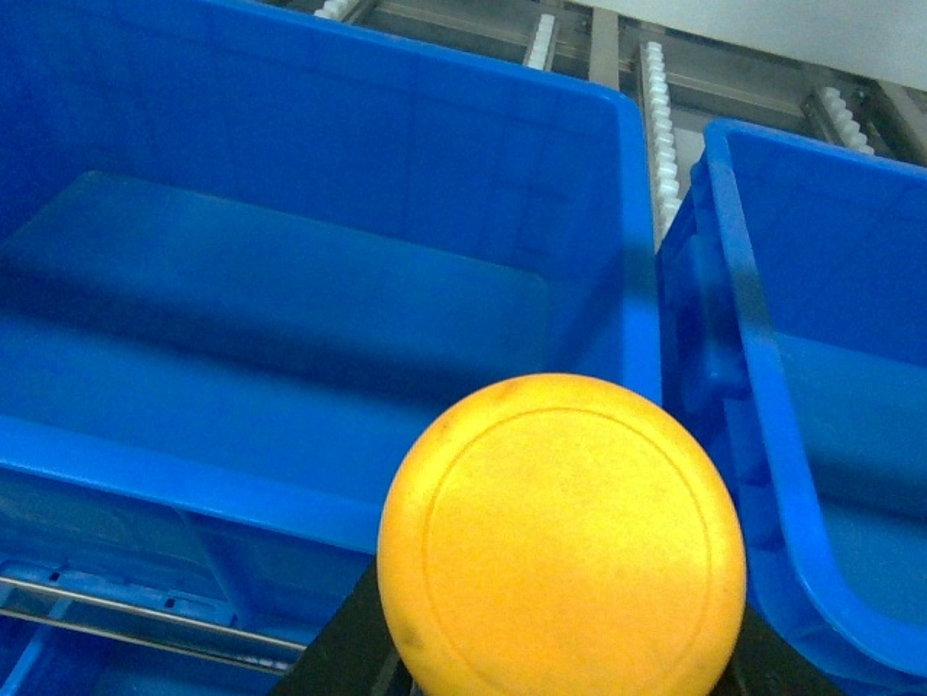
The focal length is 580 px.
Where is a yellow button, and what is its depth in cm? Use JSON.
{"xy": [562, 535], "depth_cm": 6.4}
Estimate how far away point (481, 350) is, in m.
0.421
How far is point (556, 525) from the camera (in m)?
0.064
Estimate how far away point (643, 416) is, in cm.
6.9
